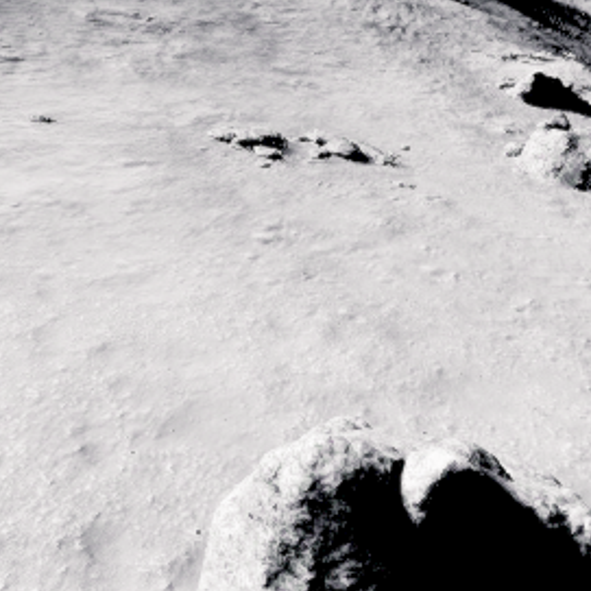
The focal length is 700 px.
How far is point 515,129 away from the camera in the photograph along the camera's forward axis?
3828 cm

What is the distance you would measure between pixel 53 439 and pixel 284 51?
41097mm

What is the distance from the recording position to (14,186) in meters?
16.9

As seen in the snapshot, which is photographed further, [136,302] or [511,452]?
[136,302]

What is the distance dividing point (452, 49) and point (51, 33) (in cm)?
3656

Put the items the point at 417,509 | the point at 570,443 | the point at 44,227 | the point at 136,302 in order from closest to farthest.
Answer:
the point at 417,509 < the point at 570,443 < the point at 136,302 < the point at 44,227

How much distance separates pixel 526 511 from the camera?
682cm

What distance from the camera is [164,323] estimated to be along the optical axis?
41.4 ft

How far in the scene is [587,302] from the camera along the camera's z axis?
17.0m

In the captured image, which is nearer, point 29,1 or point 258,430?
point 258,430

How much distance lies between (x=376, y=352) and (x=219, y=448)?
3.97 metres

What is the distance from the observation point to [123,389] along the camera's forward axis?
10736mm

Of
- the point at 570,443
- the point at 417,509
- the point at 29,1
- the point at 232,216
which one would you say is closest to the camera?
the point at 417,509

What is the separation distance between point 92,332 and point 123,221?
16.7ft

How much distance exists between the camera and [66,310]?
486 inches

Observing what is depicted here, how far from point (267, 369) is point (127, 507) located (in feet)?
12.0

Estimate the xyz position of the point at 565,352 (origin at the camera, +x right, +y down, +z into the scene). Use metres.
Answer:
(4.96, 0.87, 14.46)

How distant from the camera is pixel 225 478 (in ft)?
31.5

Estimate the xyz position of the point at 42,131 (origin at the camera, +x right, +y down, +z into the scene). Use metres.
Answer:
(-8.18, -5.22, 21.21)

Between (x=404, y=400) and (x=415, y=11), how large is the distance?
64.3m

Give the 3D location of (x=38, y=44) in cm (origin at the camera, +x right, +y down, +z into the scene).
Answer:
(-1244, -1201, 3090)

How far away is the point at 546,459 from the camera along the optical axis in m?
11.1
